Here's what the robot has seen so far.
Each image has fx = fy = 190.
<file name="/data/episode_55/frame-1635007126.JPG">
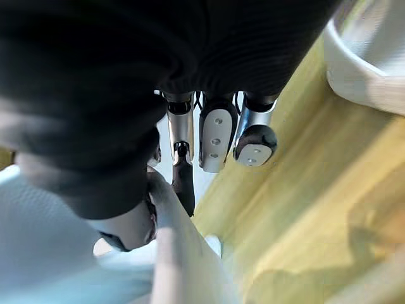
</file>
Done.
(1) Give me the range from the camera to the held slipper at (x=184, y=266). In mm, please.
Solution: 71 mm.
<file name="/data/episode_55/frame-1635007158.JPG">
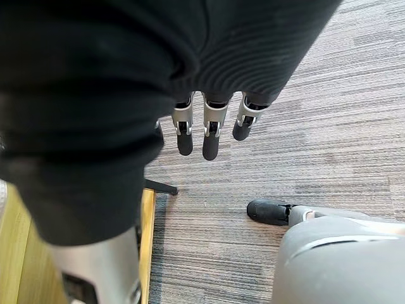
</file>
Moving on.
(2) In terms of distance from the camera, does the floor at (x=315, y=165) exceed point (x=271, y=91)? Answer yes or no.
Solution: Yes.
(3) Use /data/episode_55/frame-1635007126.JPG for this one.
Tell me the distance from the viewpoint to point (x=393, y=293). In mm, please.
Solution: 97 mm.
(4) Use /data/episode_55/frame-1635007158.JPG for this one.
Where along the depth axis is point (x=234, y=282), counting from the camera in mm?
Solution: 530 mm.
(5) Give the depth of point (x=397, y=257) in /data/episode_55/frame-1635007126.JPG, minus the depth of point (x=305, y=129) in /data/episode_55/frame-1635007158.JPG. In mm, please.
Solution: -452 mm.
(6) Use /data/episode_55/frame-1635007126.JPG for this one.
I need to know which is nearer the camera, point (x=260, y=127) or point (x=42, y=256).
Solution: Point (x=260, y=127).
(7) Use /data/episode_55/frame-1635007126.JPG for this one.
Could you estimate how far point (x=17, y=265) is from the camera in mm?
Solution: 116 mm.
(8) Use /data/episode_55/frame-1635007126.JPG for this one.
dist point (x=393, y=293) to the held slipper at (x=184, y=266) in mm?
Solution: 115 mm.
